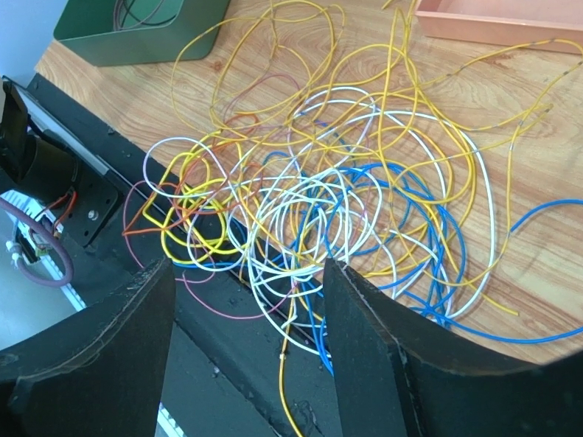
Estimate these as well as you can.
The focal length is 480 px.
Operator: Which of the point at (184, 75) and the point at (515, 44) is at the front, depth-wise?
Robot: the point at (515, 44)
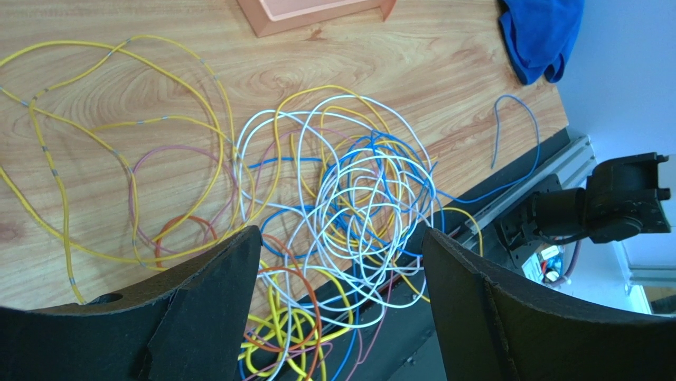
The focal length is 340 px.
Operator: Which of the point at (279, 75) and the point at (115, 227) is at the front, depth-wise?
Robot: the point at (115, 227)
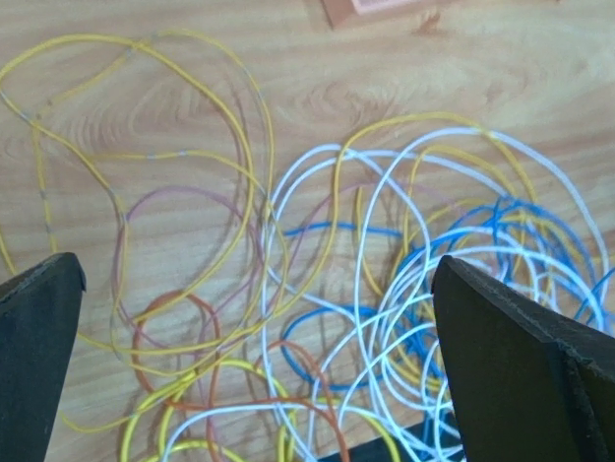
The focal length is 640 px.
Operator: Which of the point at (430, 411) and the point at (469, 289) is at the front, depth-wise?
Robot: the point at (469, 289)
